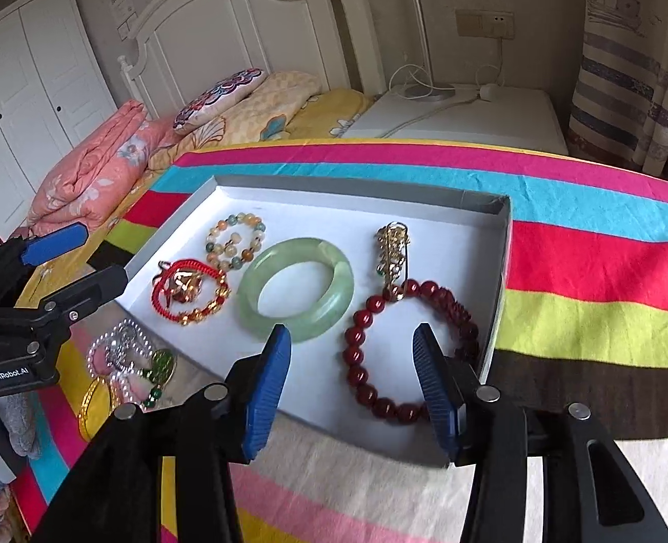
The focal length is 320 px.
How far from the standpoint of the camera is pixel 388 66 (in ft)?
2.80

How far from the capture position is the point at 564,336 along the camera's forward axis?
0.14 m

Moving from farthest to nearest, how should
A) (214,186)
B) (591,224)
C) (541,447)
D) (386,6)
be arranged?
(386,6), (214,186), (591,224), (541,447)

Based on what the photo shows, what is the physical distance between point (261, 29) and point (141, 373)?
1173 mm

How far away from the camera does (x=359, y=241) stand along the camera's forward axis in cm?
23.0

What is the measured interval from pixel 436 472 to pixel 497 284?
102 millimetres

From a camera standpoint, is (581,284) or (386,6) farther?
(386,6)

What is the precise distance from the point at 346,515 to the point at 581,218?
25.4cm

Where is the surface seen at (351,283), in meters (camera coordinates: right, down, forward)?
(0.010, 0.007, 0.190)

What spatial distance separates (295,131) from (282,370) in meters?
0.86

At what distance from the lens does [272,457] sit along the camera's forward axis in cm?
14.5

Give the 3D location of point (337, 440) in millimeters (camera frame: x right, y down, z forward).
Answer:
(1, 86, 144)

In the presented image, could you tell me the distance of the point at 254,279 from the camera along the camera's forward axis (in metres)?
0.21

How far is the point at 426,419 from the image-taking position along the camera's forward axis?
134mm

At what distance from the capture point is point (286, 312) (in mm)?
204

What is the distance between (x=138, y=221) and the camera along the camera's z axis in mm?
379

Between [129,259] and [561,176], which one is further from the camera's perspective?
[129,259]

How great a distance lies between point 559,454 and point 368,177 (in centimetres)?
27.2

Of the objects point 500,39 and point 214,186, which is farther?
point 500,39

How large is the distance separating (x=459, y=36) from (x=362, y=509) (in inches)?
40.91

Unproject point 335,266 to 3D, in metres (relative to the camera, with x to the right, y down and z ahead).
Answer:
(0.001, -0.003, 0.196)

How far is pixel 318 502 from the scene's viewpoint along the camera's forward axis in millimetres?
124

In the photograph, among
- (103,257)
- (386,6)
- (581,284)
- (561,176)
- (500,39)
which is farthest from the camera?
(386,6)
